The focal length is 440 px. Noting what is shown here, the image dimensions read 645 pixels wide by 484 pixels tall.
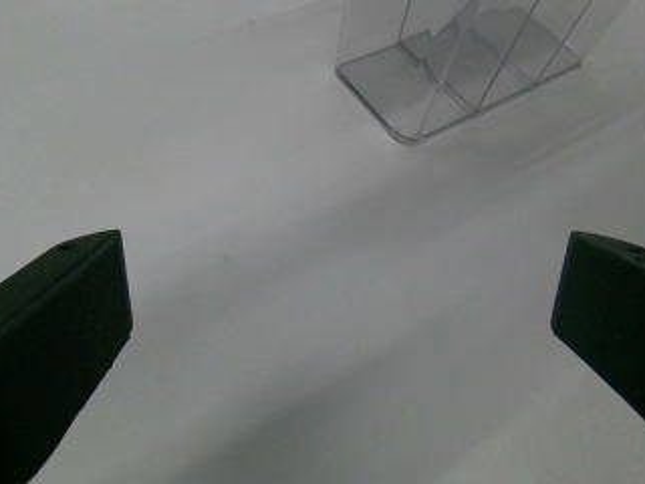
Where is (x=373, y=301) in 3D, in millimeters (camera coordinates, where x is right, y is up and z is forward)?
(19, -22, 160)

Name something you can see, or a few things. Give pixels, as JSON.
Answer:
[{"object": "clear holder", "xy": [460, 65]}]

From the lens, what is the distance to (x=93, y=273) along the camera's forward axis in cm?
6.6

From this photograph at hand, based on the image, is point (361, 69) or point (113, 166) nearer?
point (113, 166)

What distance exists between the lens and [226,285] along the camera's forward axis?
158mm

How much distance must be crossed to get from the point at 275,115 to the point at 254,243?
67 mm

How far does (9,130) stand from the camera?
0.182m

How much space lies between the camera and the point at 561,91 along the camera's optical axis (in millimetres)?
228

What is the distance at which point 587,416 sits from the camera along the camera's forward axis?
0.147 m

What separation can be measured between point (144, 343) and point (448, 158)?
0.480 feet

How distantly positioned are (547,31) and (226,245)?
0.537 feet

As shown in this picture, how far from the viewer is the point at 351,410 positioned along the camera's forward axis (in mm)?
141

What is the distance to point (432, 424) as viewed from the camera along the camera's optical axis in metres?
0.141

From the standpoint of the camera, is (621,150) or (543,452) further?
(621,150)

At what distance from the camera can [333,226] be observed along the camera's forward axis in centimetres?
17.4

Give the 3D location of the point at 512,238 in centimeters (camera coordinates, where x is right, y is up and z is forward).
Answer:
(7.7, 0.1, 18.0)

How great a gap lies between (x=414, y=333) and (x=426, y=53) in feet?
0.348

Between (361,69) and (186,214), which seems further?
(361,69)
